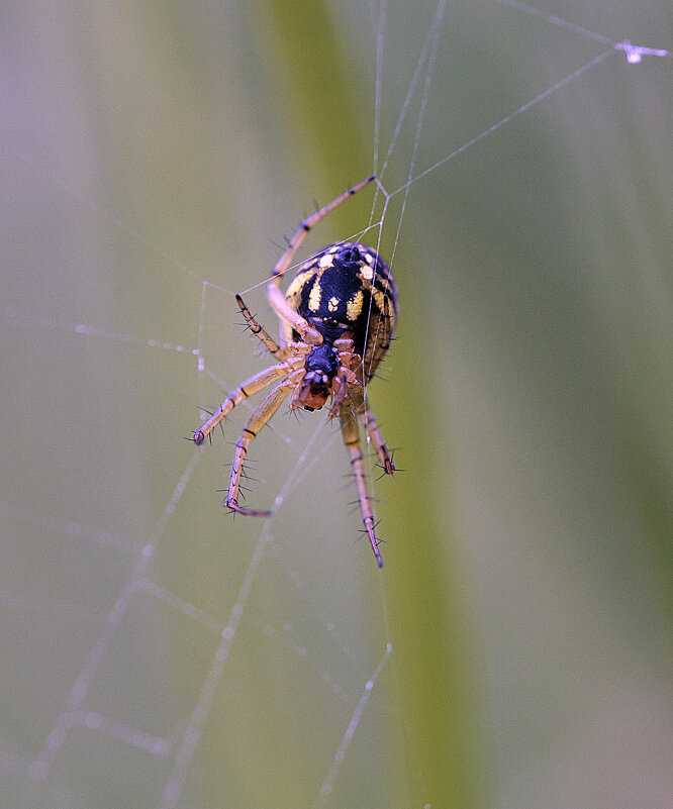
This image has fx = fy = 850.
Operator: What depth would a depth sensor at the camera report for the spider @ x=320, y=352? (in inches)
Robot: 1.7 inches, roughly.
